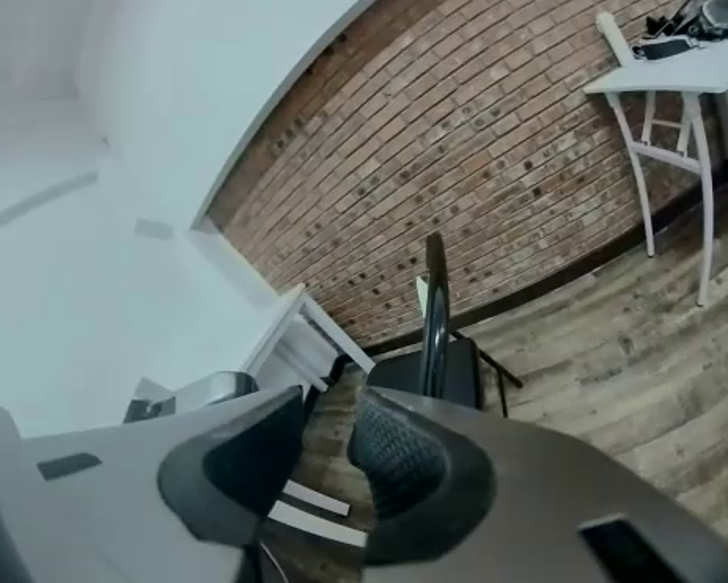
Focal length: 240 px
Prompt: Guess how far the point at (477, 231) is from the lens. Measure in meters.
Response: ~0.955 meters

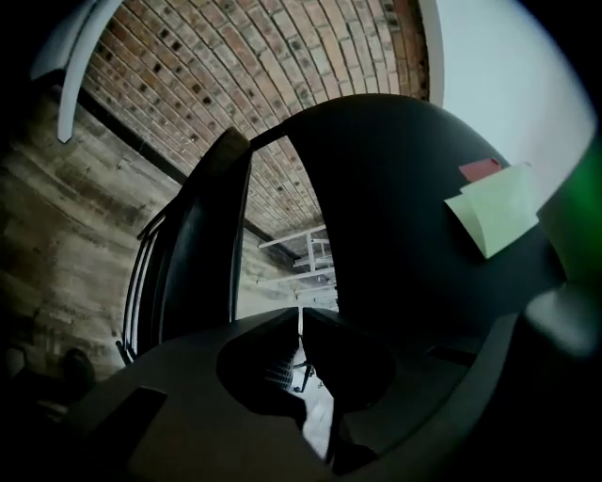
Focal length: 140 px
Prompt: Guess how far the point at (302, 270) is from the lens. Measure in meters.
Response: ~2.065 meters

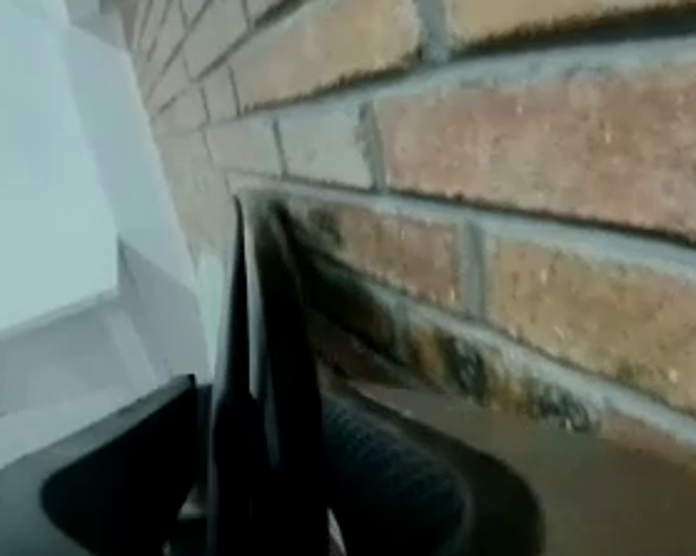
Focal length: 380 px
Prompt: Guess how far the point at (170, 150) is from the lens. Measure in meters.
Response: ~0.739 meters

